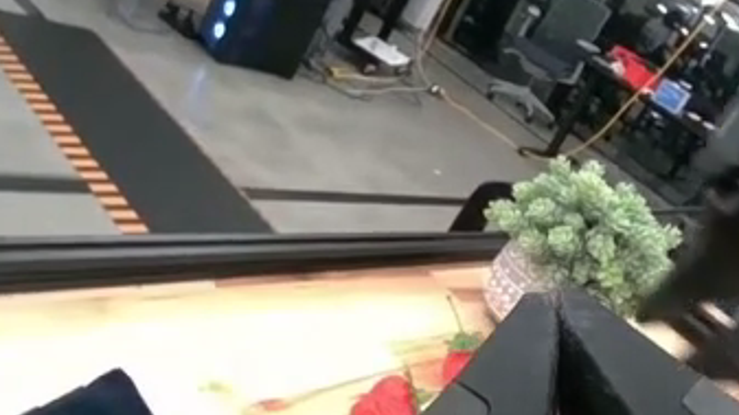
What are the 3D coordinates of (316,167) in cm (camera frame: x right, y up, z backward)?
(-19.3, 15.4, -283.8)

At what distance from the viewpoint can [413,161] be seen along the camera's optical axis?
340.6 centimetres

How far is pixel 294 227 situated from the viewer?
2315mm

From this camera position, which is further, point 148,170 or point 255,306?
point 148,170

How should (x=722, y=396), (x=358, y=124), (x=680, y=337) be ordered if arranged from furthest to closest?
(x=358, y=124), (x=680, y=337), (x=722, y=396)

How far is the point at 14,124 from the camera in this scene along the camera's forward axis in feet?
6.967

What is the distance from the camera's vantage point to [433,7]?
4.916 m

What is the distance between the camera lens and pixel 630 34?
4.499m

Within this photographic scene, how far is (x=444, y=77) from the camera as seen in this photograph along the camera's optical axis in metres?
4.936

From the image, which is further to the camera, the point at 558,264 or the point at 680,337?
the point at 680,337

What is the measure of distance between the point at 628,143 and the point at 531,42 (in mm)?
1000

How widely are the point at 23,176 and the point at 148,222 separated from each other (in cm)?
31.0

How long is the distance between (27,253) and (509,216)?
310mm

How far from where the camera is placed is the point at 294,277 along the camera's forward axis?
485 millimetres

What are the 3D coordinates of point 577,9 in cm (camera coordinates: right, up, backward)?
(141.5, 134.3, -465.6)

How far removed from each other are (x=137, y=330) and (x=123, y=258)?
1.73 inches

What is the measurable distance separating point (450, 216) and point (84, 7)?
175.7cm

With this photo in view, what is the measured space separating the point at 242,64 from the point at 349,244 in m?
3.034

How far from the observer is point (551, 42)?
15.598 ft

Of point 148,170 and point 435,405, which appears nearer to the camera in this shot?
point 435,405

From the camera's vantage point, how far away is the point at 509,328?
0.090m

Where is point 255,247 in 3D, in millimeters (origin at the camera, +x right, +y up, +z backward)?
(-69, -25, -465)

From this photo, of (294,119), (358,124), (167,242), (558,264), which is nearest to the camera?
(167,242)
